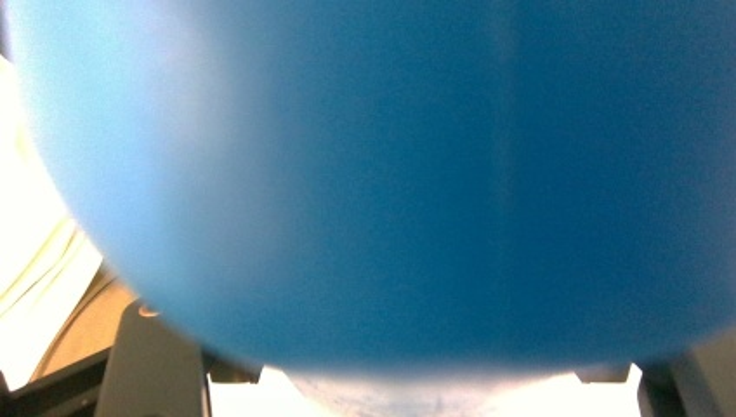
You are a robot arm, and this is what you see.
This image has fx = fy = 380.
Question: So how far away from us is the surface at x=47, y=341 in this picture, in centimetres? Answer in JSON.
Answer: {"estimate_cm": 27.6}

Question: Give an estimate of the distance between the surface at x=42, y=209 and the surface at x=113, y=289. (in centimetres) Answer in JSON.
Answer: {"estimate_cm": 8.3}

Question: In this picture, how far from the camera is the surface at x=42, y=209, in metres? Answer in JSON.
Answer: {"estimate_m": 0.298}

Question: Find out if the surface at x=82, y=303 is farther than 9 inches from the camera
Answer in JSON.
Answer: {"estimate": true}

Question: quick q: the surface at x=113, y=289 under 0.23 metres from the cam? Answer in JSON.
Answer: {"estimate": false}

